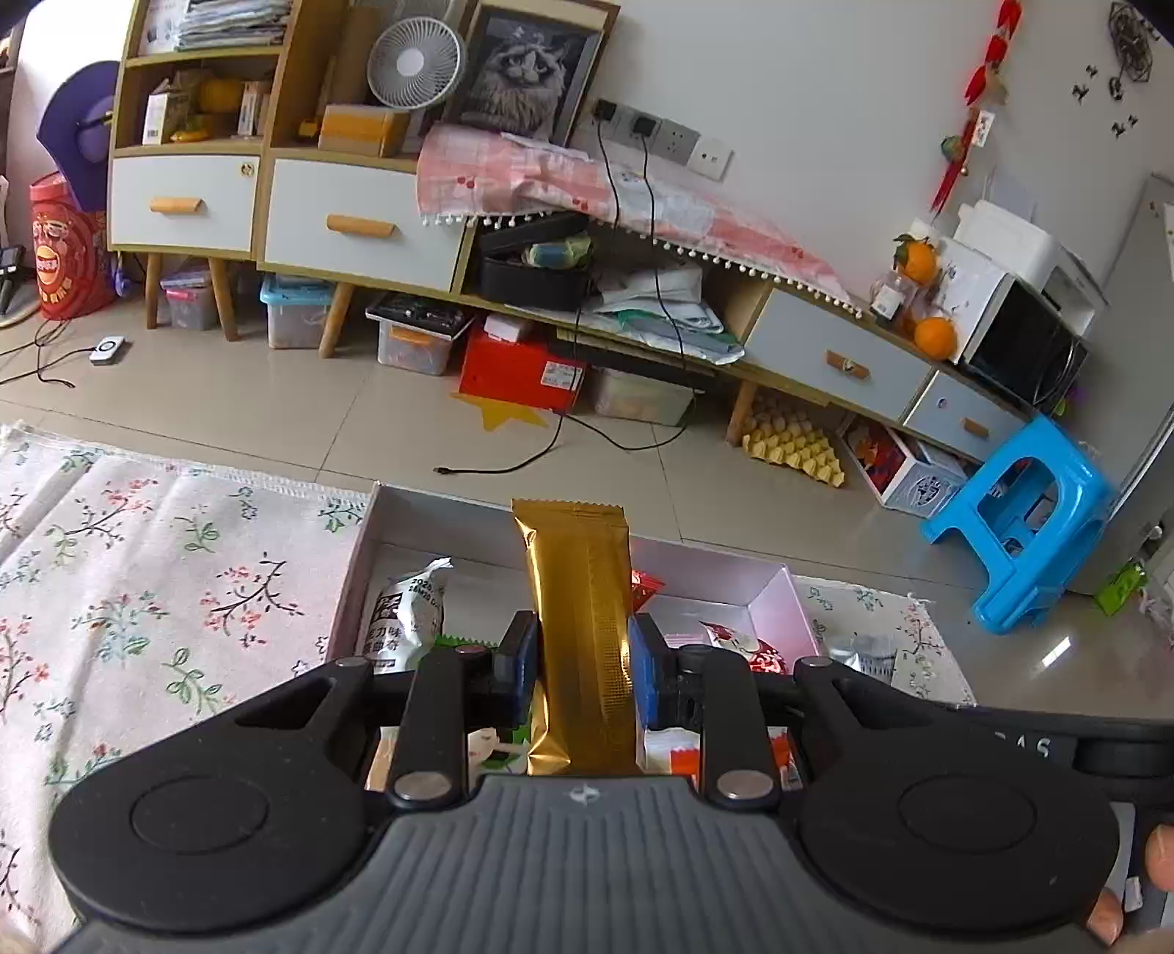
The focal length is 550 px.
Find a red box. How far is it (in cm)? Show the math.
Pixel: (521, 366)
Edges: (463, 361), (579, 385)
Size in pixels = √((579 - 463)² + (385 - 361)²) = 118 px
Real size ≈ 22.6 cm
Depth = focal length × real size / size in pixels = 550 × 22.6 / 118 = 105.3 cm
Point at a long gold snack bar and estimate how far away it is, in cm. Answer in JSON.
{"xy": [579, 609], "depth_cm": 15.7}
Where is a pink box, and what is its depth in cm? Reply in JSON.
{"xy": [777, 587], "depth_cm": 33.3}
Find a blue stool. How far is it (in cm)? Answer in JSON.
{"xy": [1028, 514], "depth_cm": 122.0}
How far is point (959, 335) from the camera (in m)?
0.982
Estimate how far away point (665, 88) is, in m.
0.890
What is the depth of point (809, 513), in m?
1.117
